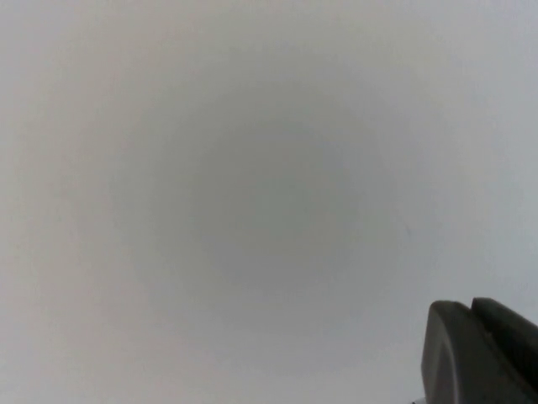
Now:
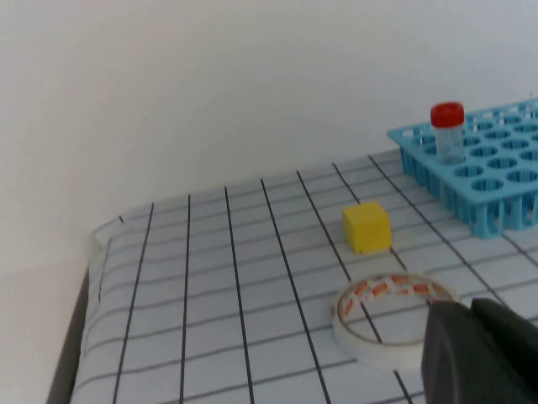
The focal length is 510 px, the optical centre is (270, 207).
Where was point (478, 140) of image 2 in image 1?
out of view
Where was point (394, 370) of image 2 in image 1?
out of view
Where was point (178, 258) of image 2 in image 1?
out of view
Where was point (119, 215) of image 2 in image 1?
out of view
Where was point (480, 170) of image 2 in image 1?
out of view
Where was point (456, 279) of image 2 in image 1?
out of view
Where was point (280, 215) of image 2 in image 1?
out of view
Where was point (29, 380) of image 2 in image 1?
out of view
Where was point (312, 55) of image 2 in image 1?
[339, 326]
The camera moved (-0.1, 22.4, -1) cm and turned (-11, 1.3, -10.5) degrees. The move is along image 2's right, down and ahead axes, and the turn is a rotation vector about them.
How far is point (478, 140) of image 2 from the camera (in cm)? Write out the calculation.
Match in image 1: out of view, so can't triangulate
Estimated depth ≈ 57.3 cm
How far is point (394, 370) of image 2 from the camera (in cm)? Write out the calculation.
Match in image 1: out of view, so can't triangulate
Estimated depth ≈ 35.7 cm
